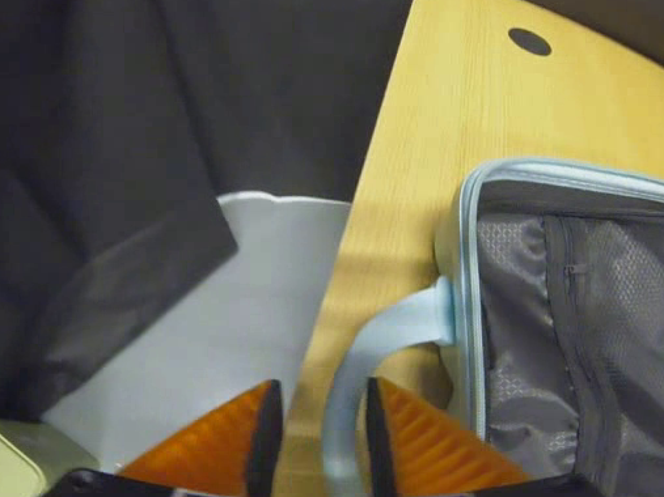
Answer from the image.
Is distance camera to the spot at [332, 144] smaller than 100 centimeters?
yes
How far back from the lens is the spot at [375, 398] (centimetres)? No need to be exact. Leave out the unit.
13
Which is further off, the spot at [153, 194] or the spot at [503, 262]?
spot at [153, 194]
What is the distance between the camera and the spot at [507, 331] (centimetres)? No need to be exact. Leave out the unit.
20
